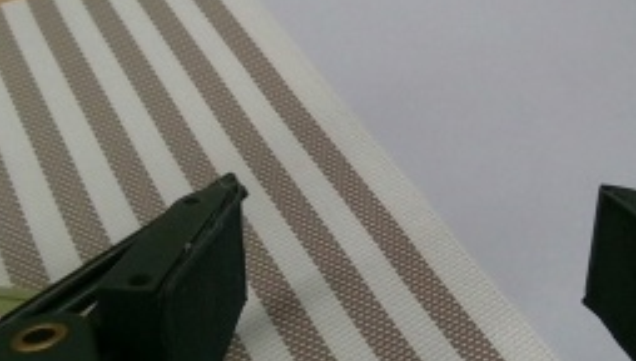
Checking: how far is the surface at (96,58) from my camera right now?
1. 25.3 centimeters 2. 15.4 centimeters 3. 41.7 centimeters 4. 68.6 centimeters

1.

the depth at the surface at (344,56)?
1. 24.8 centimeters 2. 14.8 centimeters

1.

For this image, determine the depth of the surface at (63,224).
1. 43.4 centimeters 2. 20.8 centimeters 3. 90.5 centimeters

2.

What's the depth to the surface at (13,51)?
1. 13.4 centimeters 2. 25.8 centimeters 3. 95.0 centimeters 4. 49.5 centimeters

2.

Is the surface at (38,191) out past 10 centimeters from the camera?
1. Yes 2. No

1.

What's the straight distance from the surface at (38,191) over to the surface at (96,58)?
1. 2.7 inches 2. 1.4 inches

1.

